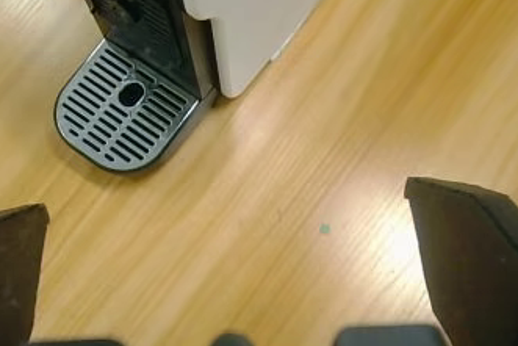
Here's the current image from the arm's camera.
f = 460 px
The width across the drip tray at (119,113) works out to 8.3 cm.
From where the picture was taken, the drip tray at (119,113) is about 31.0 cm away.
